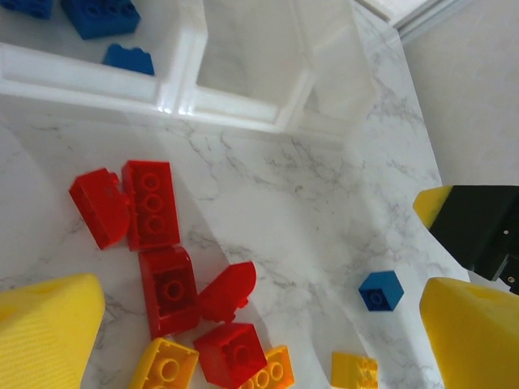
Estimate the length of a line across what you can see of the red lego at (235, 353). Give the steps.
True size ≈ 4.6 cm
Edge pixels: (201, 366), (259, 345)
Size in pixels = √((259 - 201)² + (366 - 345)²) = 62 px
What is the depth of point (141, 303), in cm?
22.6
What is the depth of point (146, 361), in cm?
20.3
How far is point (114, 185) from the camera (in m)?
0.21
